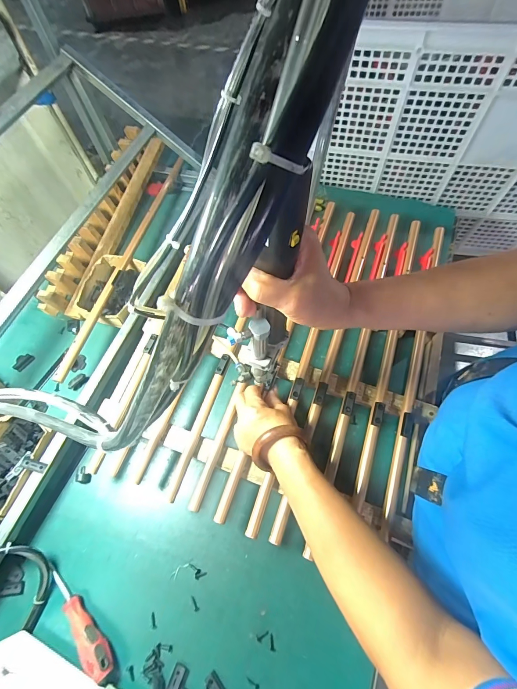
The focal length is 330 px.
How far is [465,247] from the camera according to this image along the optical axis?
3.322ft

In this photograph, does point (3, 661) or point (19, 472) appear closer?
point (3, 661)

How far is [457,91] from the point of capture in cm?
63.8

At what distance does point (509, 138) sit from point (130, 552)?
3.492 ft

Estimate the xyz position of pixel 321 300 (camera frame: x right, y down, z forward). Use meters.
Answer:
(0.053, -0.037, 0.276)

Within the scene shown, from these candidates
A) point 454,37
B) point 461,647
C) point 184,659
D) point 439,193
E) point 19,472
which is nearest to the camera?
point 461,647

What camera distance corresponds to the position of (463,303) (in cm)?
30.6

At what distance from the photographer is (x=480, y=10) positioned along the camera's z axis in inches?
39.35

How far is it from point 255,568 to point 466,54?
0.919 meters

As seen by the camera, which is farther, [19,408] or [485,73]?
[485,73]

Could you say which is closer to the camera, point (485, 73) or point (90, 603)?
point (90, 603)

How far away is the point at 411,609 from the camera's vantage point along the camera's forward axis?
266 millimetres

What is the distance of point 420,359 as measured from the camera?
503 mm

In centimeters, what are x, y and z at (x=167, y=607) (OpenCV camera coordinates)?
(-12.7, 36.6, 45.7)

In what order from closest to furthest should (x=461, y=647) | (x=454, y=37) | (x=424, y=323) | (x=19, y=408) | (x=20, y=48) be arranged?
(x=461, y=647), (x=424, y=323), (x=19, y=408), (x=454, y=37), (x=20, y=48)

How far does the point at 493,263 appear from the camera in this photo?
31.4cm

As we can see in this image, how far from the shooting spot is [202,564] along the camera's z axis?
18.67 inches

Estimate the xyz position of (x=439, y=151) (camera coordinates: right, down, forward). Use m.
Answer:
(0.413, -0.440, 0.747)

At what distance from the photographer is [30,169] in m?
0.840

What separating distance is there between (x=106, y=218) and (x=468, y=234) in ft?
3.230

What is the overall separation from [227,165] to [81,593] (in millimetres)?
594

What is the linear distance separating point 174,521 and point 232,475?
0.409 feet

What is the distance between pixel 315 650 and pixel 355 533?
240mm
